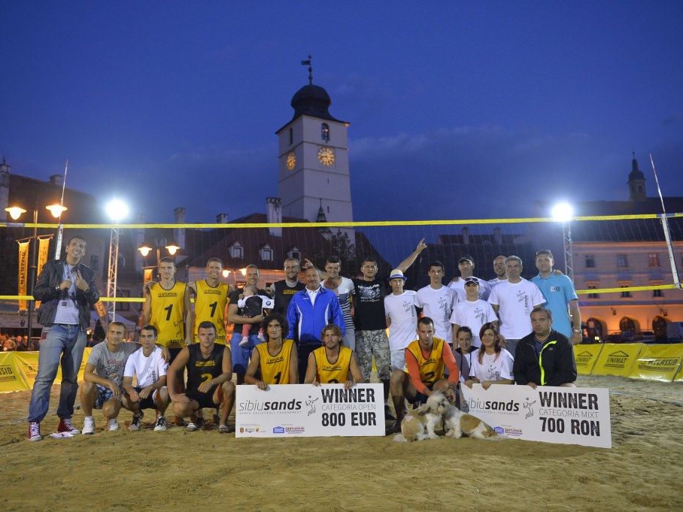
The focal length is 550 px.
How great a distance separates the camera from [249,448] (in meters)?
4.85

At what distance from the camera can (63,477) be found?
3863 mm

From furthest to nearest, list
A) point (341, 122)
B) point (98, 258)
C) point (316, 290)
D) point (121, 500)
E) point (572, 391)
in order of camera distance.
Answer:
point (341, 122) > point (98, 258) > point (316, 290) > point (572, 391) > point (121, 500)

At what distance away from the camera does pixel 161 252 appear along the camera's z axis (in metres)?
36.1

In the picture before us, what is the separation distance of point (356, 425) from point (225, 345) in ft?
5.59

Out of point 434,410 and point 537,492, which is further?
point 434,410

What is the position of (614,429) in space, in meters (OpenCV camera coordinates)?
(2.73, 1.74, 5.53)

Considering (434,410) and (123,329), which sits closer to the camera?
(434,410)

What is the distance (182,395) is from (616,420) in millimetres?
4714

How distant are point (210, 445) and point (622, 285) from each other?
124 ft

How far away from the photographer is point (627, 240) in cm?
3558

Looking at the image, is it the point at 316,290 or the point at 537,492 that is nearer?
the point at 537,492

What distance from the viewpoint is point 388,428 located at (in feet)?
18.7

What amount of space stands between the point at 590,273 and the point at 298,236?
66.5 feet

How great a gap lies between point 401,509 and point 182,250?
38165mm

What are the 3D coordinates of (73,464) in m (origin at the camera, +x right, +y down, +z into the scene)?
(-2.10, 1.63, 4.23)

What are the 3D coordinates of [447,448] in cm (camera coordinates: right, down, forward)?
(89, 162, 462)

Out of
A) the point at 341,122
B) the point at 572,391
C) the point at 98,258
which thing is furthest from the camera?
the point at 341,122

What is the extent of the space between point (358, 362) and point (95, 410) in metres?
3.78

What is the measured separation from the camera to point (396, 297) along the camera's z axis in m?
6.33

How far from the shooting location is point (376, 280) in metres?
6.37

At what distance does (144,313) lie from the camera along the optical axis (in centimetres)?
609

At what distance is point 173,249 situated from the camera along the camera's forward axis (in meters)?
20.5
